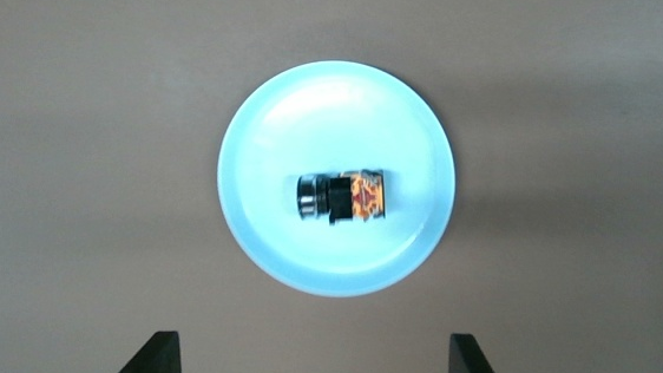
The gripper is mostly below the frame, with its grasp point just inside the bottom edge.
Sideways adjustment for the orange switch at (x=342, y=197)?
right: 0.9 cm

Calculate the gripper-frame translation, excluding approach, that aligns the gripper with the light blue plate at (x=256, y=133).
left: 5.9 cm, up: 8.5 cm

